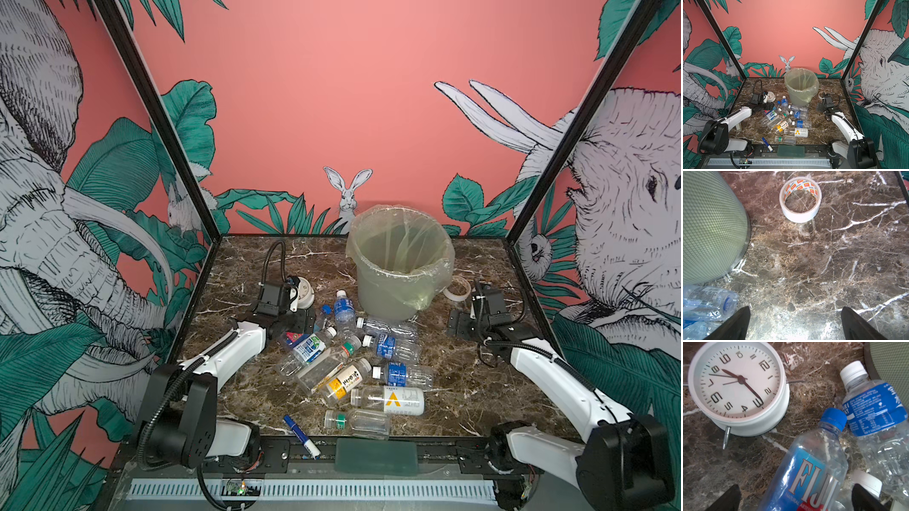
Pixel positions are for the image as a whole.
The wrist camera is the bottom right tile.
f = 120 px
> Does the TCP fall short of the blue-capped Fiji bottle at (805, 476) after 3 centimetres along its heading?
1. Yes
2. No
2
> How far should you strafe to line up with the blue-capped Fiji bottle at (805, 476)?
1.0 centimetres right
